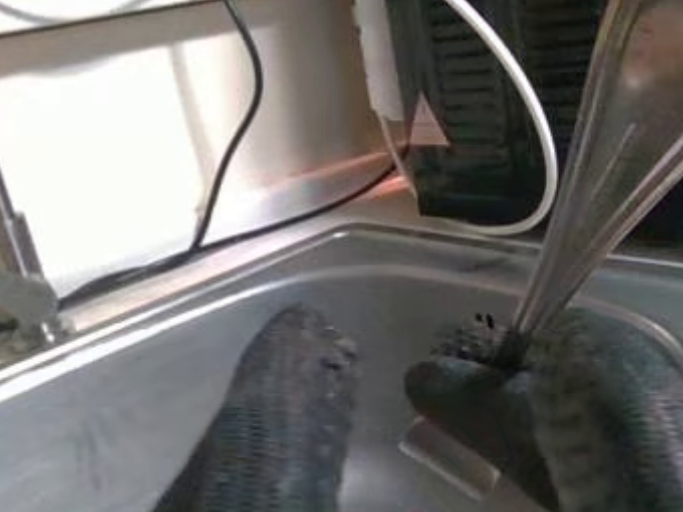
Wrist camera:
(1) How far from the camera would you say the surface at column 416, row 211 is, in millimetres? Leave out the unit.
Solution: 671
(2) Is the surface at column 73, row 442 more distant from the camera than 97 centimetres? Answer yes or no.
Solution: No
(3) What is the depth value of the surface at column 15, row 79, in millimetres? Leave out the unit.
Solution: 566
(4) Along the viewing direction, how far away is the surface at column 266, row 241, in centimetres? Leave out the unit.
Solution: 68
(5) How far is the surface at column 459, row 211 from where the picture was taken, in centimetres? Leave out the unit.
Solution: 63
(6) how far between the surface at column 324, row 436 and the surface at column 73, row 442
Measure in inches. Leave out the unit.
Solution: 19
